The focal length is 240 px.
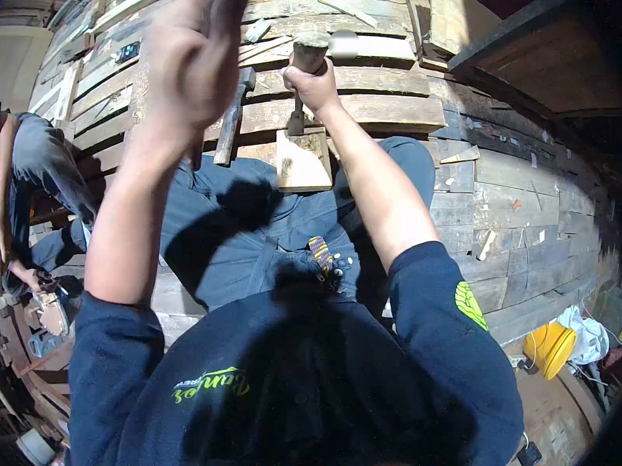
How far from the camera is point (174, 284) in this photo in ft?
2.012

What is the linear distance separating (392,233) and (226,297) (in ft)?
1.056

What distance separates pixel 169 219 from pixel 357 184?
0.319m

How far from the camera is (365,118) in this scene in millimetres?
505

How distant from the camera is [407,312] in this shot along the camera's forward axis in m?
0.231

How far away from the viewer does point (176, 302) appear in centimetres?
61.9

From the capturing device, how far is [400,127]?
1.745ft

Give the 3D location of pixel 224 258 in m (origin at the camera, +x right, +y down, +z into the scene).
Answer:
(-0.158, 0.047, 0.421)

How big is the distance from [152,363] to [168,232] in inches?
10.26

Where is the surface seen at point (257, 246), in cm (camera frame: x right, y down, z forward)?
(-10.2, 2.6, 44.5)

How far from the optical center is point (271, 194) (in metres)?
0.506

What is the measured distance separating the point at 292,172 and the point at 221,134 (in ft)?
0.569

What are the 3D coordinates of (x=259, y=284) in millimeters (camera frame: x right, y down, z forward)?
(-94, 95, 429)

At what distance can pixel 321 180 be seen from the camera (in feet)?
1.500

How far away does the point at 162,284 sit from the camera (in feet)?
2.043

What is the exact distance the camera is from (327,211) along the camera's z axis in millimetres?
464

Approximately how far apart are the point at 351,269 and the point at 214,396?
0.331 meters
